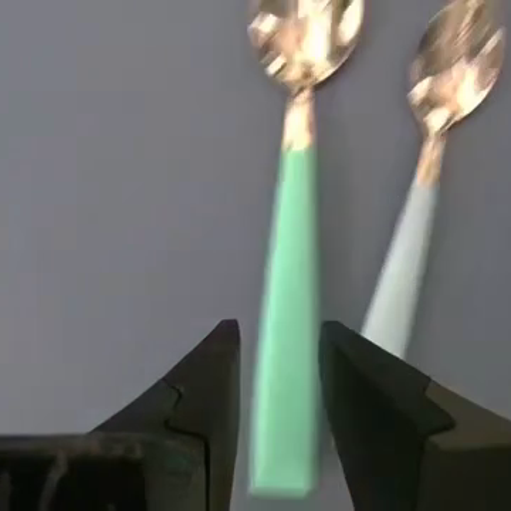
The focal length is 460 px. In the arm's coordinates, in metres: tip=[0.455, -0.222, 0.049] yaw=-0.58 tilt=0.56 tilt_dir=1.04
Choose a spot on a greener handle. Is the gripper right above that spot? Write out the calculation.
Greener handle: pixel (287, 284)
Going straight down, the gripper lands at: (275, 344)
Gap right in the picture ≈ 0.005 m
Gap up in the picture ≈ 0.020 m
Picture right, in the arm's axes = (cos(yaw), sin(yaw)) = (cos(-0.58), sin(-0.58)) = (0.836, -0.548)
Picture up, in the arm's axes = (-sin(yaw), cos(yaw)) = (0.548, 0.836)
Move = gap right * picture right + gap up * picture up = 0.005 * (0.836, -0.548) + 0.020 * (0.548, 0.836) = (0.015, 0.014) m
Goal = tip + move = (0.455, -0.222) + (0.015, 0.014) = (0.470, -0.208) m
Length of the move = sqrt(0.015^2 + 0.014^2) = 0.021 m
Lined up (within 0.02 m)? 0.021 >= 0.02, so no
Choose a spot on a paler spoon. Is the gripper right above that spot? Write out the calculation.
Paler spoon: pixel (400, 270)
Going straight down, the gripper lands at: (275, 344)
Gap right in the picture ≈ 0.043 m
Gap up in the picture ≈ 0.024 m
Picture right, in the arm's axes = (cos(yaw), sin(yaw)) = (cos(-0.58), sin(-0.58)) = (0.836, -0.548)
Picture up, in the arm's axes = (-sin(yaw), cos(yaw)) = (0.548, 0.836)
Move = gap right * picture right + gap up * picture up = 0.043 * (0.836, -0.548) + 0.024 * (0.548, 0.836) = (0.049, -0.004) m
Goal = tip + move = (0.455, -0.222) + (0.049, -0.004) = (0.504, -0.226) m
Length of the move = sqrt(0.049^2 + (-0.004)^2) = 0.049 m
Lined up (within 0.02 m)? 0.049 >= 0.02, so no
